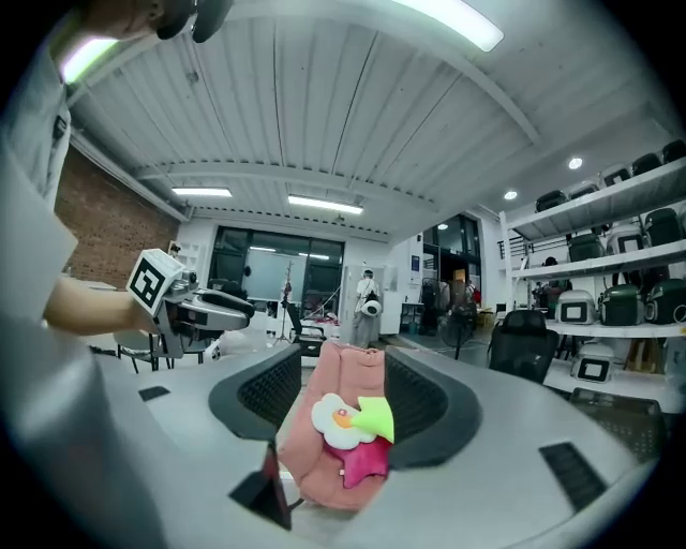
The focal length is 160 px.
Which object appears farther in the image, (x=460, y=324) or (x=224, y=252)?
(x=224, y=252)

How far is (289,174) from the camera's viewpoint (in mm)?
2057

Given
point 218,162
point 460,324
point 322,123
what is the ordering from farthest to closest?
point 218,162 → point 460,324 → point 322,123

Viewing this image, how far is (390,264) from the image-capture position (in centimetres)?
432.8

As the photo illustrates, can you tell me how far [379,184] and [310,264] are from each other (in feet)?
8.703

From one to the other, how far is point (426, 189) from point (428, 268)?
338.0 cm

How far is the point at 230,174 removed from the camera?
189.2 cm

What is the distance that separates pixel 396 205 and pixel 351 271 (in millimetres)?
1702

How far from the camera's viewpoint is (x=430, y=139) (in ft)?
4.552

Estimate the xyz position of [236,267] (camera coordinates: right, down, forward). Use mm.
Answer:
(-2814, -65, 3797)

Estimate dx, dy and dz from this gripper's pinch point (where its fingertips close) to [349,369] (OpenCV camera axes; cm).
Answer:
(4.5, 54.4, 77.6)

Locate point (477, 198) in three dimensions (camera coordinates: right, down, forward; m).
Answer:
(1.936, -1.029, 1.837)

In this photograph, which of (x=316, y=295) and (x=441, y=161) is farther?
(x=316, y=295)

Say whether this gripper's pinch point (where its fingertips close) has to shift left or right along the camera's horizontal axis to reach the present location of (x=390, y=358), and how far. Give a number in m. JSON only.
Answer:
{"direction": "right", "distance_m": 0.034}

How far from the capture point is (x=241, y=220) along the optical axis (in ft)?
11.955

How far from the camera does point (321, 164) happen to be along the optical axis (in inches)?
79.41

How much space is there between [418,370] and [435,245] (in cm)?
604.7

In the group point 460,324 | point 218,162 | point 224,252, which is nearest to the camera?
point 460,324

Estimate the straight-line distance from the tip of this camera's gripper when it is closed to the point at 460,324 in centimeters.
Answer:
209.3

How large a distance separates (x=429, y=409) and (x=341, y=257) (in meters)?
4.384

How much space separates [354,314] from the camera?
3412 mm

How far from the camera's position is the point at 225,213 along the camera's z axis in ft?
11.582

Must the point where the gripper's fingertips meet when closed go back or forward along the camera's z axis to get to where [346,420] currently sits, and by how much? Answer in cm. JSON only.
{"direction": "forward", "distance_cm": 48.2}

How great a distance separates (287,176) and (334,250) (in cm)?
255.1

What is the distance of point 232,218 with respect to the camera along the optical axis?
140.52 inches

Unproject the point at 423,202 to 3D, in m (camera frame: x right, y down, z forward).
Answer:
(1.395, -1.181, 2.529)

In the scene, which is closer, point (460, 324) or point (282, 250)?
point (460, 324)
